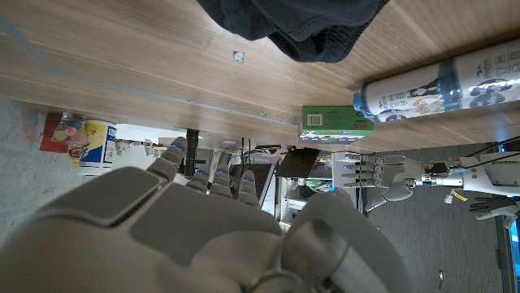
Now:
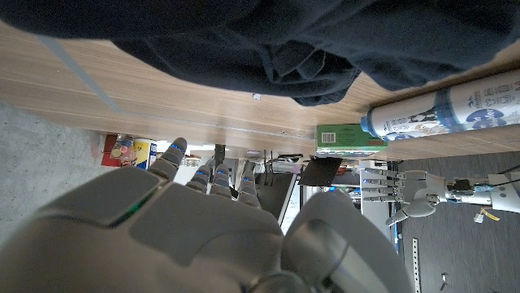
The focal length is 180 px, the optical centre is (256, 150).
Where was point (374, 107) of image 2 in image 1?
[369, 83]
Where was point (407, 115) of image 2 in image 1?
[406, 90]
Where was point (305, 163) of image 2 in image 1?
[283, 155]
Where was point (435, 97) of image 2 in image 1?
[439, 68]
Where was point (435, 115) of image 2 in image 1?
[437, 87]
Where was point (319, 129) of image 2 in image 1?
[305, 110]
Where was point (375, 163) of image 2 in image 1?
[350, 155]
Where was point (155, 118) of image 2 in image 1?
[107, 85]
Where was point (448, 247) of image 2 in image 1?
[404, 233]
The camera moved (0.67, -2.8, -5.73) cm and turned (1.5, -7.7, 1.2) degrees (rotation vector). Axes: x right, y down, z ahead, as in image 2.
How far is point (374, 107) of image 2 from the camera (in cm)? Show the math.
Match in image 1: (369, 83)
Lens distortion: small
With the camera's turn undone = (369, 83) rotated by (-1.5, 7.7, -1.2) degrees = (403, 79)
Disparity in x = 403 - 374 = 29 px
Pixels from centre = 403 - 256 = 147 px
Depth = (focal length * move right - pixels from centre * move ahead) / disparity = (180 * 0.67 - 147 * (-5.73)) / 29 = (120.6 - (-842.31)) / 29 = 962.91 / 29 = 33.2 cm
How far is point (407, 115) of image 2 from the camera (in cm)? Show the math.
Match in image 1: (406, 90)
Lens distortion: small
With the camera's turn undone = (406, 90) rotated by (-1.5, 7.7, -1.2) degrees = (449, 84)
Disparity in x = 449 - 407 = 42 px
Pixels from centre = 449 - 256 = 193 px
Depth = (focal length * move right - pixels from centre * move ahead) / disparity = (180 * 0.67 - 193 * (-5.73)) / 42 = (120.6 - (-1105.89)) / 42 = 1226.49 / 42 = 29.2 cm
